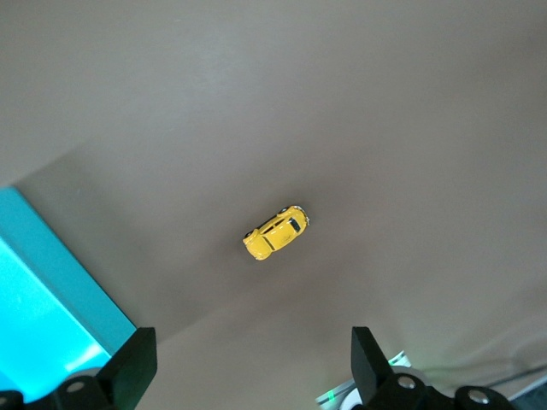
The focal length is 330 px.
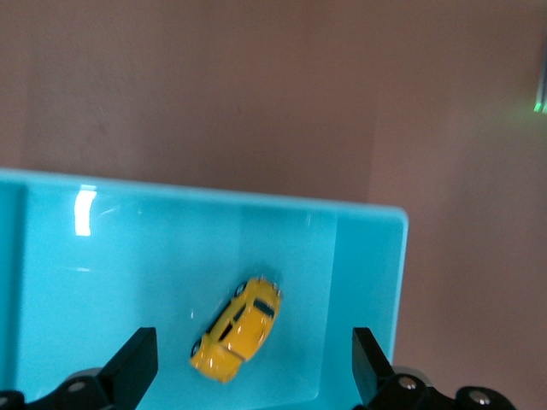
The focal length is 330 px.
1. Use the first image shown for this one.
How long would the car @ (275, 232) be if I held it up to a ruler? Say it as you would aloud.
Four inches
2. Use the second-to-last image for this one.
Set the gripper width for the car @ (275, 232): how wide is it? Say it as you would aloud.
Two inches
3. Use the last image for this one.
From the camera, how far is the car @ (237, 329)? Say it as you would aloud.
Twelve inches
